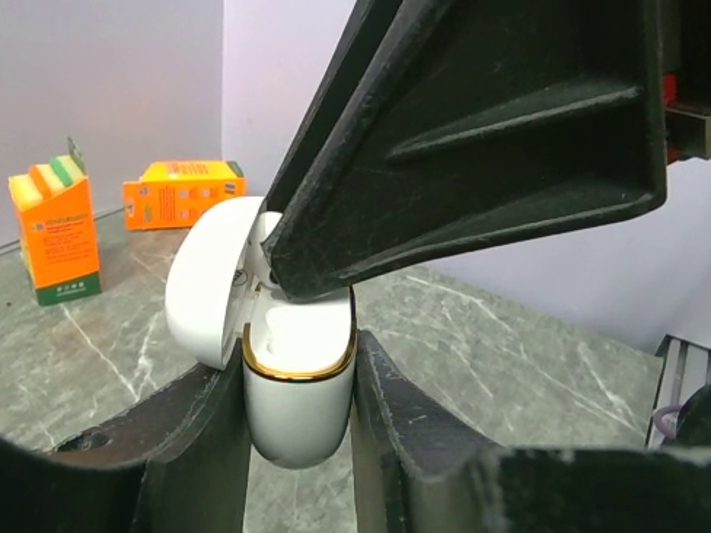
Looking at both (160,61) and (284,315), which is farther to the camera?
(160,61)

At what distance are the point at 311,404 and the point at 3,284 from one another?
64.7cm

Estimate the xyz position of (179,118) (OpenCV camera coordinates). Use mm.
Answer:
(-268, -225, 858)

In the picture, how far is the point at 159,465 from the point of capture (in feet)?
0.205

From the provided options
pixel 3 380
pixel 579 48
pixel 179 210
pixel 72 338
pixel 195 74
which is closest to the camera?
pixel 579 48

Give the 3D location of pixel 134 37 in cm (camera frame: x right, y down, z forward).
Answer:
(-29.3, -30.4, 74.2)

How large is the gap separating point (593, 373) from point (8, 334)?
2.003 feet

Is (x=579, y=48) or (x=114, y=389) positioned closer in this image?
(x=579, y=48)

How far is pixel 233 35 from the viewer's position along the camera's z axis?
0.851 meters

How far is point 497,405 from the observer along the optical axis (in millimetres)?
558

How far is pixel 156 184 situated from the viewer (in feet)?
2.419

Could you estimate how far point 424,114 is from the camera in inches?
4.44

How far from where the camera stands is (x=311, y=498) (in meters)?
0.438

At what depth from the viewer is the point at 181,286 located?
103 millimetres

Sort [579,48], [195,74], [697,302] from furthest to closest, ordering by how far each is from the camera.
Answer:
[195,74] > [697,302] > [579,48]

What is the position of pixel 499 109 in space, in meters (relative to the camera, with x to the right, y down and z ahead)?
(0.028, -0.031, 0.114)

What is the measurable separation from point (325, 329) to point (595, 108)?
67mm

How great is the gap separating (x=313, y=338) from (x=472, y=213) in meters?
0.044

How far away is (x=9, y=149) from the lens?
66.0 centimetres

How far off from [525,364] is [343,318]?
1.773 ft

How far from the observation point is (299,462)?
11.6 centimetres

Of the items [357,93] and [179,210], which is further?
[179,210]

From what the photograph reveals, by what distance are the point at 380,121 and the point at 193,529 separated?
78 millimetres
